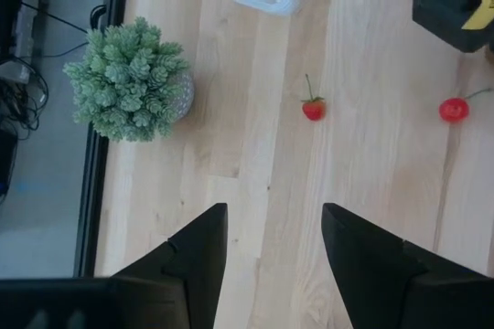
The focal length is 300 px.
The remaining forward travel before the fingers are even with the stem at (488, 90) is 202 mm.
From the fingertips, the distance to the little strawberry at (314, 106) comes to 265 mm.
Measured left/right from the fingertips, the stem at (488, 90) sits 225 mm to the right.
